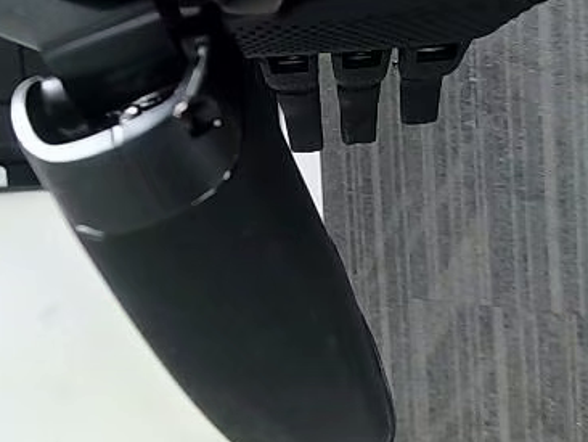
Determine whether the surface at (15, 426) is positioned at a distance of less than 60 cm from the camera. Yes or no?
yes
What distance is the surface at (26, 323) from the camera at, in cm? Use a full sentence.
Along the camera's viewing axis, the surface at (26, 323) is 42.0 cm out.
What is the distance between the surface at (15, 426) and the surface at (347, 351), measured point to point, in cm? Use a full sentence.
distance from the surface at (15, 426) to the surface at (347, 351) is roughly 43.2 cm
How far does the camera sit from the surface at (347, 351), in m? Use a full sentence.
From the viewpoint of this photo, the surface at (347, 351) is 0.089 m away.
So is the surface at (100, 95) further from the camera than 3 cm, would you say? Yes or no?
yes
